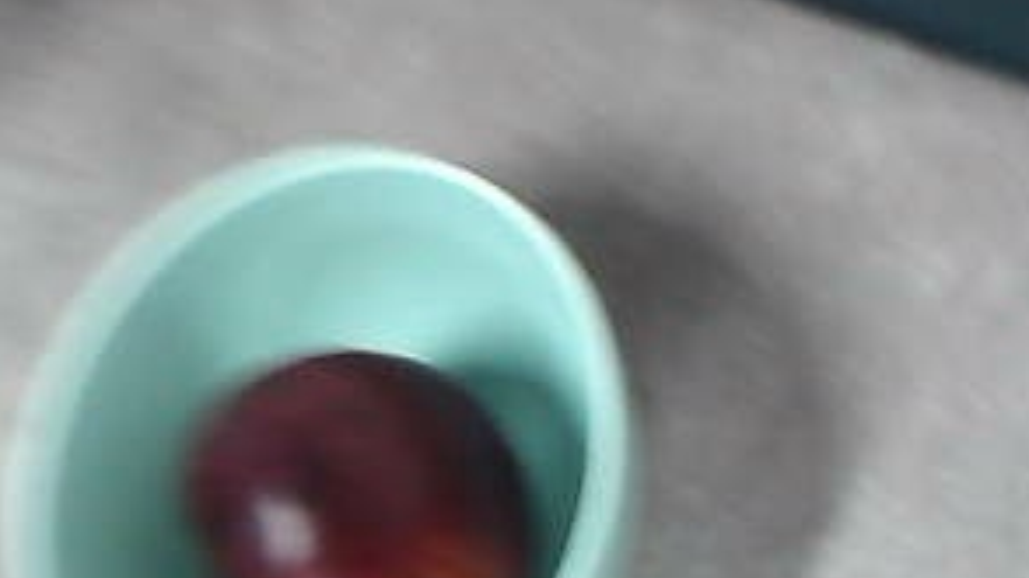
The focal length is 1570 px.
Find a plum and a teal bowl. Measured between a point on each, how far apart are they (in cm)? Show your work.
Plum: at (355, 485), depth ≈ 26.6 cm
Teal bowl: at (348, 246), depth ≈ 29.6 cm
Difference in the image plane ≈ 4.4 cm
Depth difference = 29.6 - 26.6 = 3.0 cm
Straight-line distance = √(difference in the image plane² + depth difference²) = √(4.4² + 3.0²) = 5.3 cm
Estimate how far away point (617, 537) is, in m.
0.254
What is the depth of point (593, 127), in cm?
33.1
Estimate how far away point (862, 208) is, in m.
0.300
